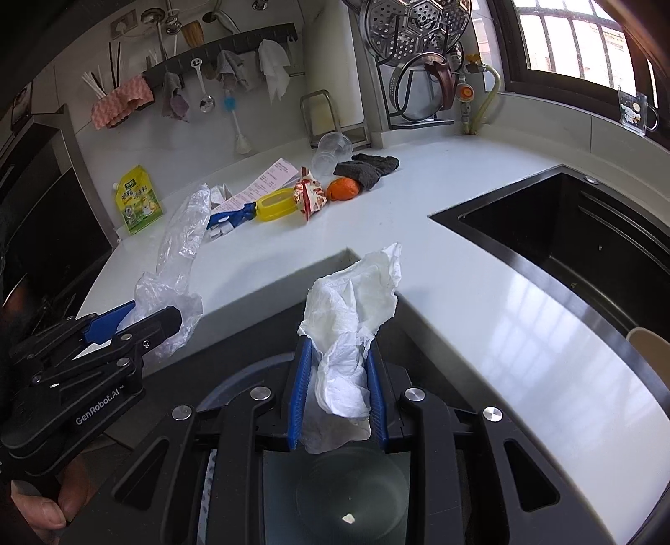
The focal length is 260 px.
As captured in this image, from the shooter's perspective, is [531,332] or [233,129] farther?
[233,129]

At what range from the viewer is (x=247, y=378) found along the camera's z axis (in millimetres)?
241

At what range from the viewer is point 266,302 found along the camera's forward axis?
0.239 meters

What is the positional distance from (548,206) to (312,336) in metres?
0.481

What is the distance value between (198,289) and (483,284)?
271 millimetres

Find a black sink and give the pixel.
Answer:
[586,243]

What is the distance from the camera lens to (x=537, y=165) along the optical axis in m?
0.347

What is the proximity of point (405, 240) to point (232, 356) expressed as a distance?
8.59 inches

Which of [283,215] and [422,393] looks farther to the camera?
[283,215]

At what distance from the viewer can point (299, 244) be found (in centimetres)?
26.9

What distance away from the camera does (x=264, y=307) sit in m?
0.240

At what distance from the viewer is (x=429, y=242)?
8.85 inches

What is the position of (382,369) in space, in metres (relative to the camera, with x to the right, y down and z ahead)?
(0.017, 0.032, 0.094)

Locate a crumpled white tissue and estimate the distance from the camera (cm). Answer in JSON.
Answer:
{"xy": [356, 306], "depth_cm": 12.8}

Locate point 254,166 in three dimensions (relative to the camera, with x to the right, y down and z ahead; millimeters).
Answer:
(-238, -348, 667)

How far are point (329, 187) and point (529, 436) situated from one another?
343 millimetres

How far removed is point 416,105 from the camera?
0.471 meters

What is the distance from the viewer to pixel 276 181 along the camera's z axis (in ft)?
1.398

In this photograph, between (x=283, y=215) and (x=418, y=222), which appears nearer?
(x=418, y=222)
